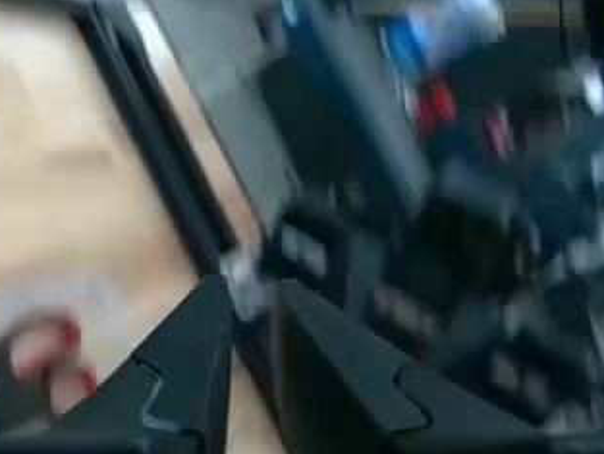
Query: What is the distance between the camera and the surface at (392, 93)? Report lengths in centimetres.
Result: 111.3 cm
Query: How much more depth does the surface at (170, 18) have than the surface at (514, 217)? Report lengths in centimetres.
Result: 267.4 cm
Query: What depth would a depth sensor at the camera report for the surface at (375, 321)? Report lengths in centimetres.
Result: 38.2 cm
